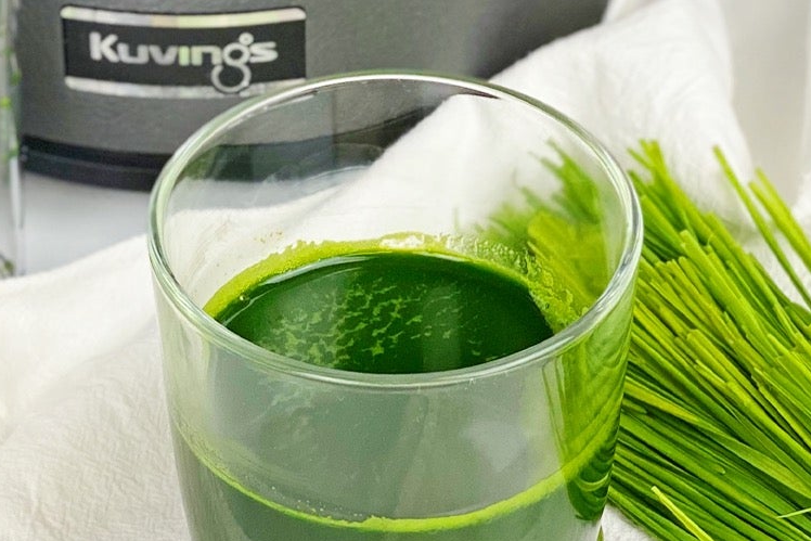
Operator: In terms of distance to the camera, which is greater: the glass tumbler at (402, 462) or the kuvings logo at (182, 50)?
Robot: kuvings logo
Operator: Need the kuvings logo at (182, 50)'s length. Answer in m. Digits only.
Robot: 0.046
Operator: Straight-line distance, the kuvings logo at (182, 50) to the glass tumbler at (402, 462), in m? Digits only.
Robot: 0.144
